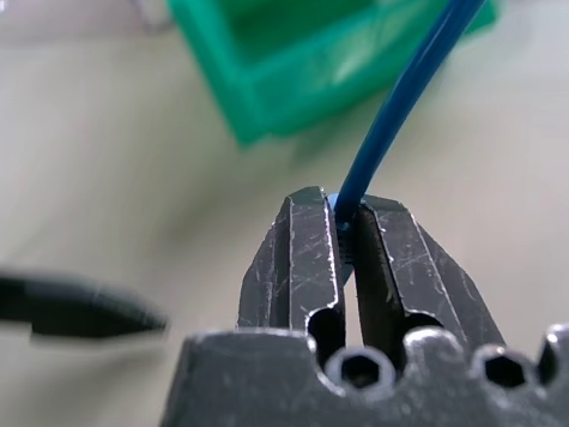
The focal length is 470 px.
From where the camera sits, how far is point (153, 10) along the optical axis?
0.346 m

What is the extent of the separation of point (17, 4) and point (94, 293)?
57.4cm

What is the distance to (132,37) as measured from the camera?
0.391m

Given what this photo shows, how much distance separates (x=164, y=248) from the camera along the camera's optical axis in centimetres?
22.6

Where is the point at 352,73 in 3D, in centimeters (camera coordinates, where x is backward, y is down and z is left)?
(-19.5, -5.8, -2.8)

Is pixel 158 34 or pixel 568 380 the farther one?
pixel 158 34

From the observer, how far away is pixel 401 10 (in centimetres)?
19.0

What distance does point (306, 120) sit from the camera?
20.3cm

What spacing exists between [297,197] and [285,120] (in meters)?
0.116

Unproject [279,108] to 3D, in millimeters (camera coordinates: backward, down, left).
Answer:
(-197, -44, 2)

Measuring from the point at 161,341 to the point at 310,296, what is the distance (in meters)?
0.144

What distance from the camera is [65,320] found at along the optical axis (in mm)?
179

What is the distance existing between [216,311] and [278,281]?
0.421ft

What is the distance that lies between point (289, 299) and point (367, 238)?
0.91 inches

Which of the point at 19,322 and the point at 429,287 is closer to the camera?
the point at 429,287

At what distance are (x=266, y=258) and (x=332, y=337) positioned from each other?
17 mm

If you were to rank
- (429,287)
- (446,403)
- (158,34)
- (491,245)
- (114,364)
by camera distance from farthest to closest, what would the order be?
(158,34), (114,364), (491,245), (429,287), (446,403)

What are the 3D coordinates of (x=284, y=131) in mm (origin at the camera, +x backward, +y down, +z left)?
(-203, -35, 0)

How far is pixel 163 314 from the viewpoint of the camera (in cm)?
20.2

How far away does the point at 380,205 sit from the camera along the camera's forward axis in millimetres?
87

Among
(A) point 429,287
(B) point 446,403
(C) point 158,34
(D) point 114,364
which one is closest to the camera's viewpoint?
(B) point 446,403

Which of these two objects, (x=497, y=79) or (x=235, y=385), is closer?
(x=235, y=385)

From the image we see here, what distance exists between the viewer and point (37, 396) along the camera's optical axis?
201 mm
